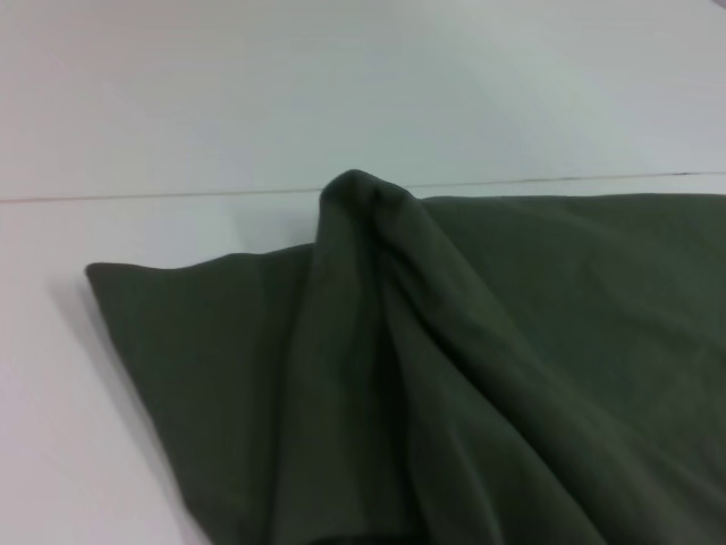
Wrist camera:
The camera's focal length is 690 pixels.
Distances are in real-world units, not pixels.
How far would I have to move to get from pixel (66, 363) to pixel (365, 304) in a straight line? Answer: 11.2 centimeters
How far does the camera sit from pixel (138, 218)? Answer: 31.5 centimeters
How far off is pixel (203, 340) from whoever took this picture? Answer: 26.0 centimeters
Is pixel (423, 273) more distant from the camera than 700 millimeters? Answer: no
